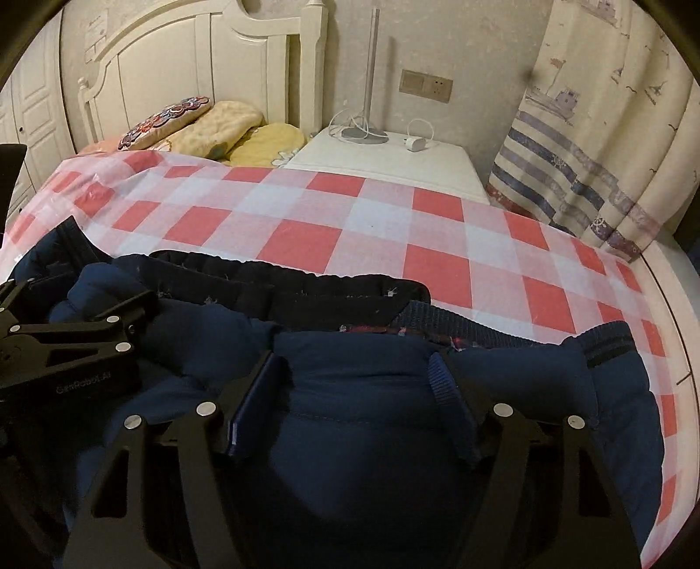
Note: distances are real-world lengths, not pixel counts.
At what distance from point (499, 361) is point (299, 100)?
1.011 metres

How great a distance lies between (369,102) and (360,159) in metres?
0.281

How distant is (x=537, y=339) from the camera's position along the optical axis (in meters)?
0.172

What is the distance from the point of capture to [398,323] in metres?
0.131

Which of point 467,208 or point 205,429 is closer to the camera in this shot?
point 205,429

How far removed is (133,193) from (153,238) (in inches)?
5.70

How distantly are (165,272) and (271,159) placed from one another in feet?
2.075

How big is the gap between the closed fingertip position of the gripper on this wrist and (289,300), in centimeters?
5.0

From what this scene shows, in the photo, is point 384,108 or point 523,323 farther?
point 384,108

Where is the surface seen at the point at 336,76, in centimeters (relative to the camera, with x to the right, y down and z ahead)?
(-5.3, -73.7, 72.0)

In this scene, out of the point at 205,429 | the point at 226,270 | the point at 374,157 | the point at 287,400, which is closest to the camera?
the point at 205,429

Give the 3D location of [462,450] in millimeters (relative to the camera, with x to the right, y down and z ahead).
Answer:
(37, 54, 72)

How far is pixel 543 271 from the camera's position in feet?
0.728

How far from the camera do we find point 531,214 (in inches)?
23.29

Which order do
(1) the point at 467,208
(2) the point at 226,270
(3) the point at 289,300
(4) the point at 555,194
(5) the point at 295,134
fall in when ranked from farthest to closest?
(5) the point at 295,134, (4) the point at 555,194, (1) the point at 467,208, (2) the point at 226,270, (3) the point at 289,300

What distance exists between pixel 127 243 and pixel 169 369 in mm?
196

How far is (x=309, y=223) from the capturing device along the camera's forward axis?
0.235 meters

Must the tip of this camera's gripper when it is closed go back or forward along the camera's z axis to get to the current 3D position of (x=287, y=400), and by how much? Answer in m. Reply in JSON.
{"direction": "back", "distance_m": 0.025}

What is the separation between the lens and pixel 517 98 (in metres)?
0.627

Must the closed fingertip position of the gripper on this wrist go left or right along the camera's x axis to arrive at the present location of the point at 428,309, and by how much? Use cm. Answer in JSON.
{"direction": "right", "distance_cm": 4.0}

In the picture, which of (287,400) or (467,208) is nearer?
(287,400)

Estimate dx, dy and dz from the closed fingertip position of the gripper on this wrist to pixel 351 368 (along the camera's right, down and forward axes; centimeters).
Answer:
(-0.1, -0.2, -1.8)

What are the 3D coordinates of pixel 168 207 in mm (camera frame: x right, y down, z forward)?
(-211, -94, 247)

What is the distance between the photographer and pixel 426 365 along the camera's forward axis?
4.39 inches

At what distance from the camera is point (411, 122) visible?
808mm

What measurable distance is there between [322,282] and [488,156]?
98.4cm

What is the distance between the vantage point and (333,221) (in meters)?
0.238
